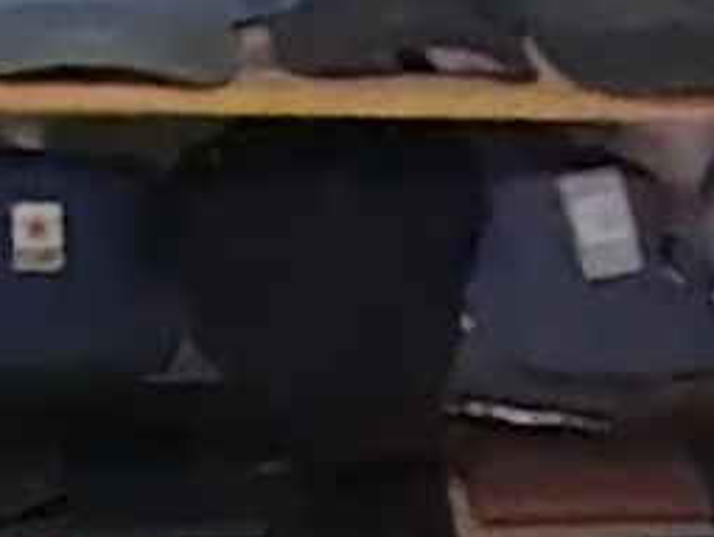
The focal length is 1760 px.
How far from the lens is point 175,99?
1.001 m

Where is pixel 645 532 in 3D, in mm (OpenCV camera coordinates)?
(219, 201, 1352)

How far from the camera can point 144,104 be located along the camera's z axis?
1.003 metres

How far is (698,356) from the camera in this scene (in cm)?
121.2

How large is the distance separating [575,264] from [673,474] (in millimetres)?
296

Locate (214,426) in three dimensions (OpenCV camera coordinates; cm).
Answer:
(-11.2, 12.4, 138.4)

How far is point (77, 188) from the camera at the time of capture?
1097 millimetres

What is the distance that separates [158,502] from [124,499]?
2.8cm

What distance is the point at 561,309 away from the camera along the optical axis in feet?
3.956

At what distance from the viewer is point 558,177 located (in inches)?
46.03

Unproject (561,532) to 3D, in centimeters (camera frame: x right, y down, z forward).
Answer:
(15.5, 20.1, 135.1)

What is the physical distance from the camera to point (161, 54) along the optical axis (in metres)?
1.021

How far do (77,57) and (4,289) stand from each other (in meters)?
0.170

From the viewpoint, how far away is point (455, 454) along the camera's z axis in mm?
1427

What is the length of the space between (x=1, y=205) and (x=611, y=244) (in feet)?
1.314

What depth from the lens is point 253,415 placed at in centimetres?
141.3
